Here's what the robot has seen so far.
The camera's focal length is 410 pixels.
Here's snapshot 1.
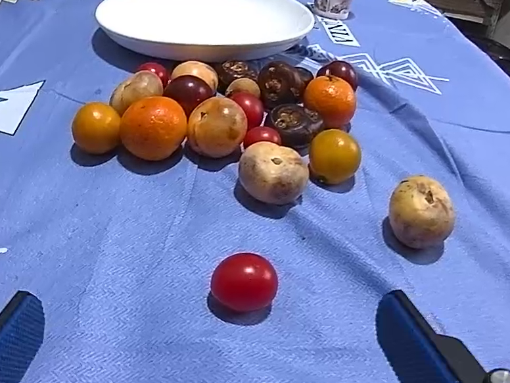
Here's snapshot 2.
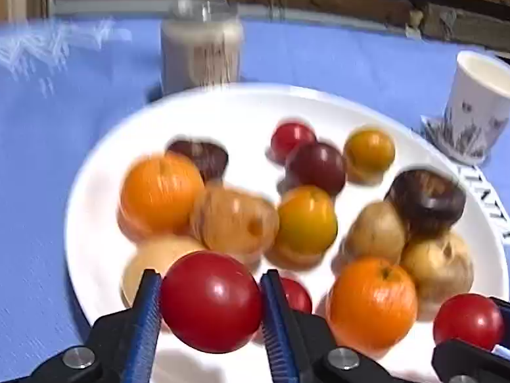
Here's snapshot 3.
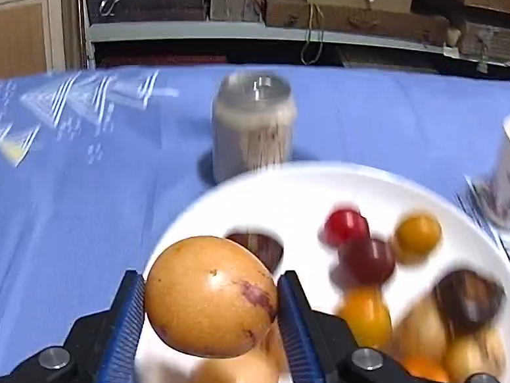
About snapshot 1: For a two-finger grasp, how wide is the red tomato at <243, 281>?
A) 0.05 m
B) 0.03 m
B)
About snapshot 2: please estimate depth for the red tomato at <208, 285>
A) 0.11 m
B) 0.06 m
A)
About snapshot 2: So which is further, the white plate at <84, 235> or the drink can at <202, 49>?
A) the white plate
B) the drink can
B)
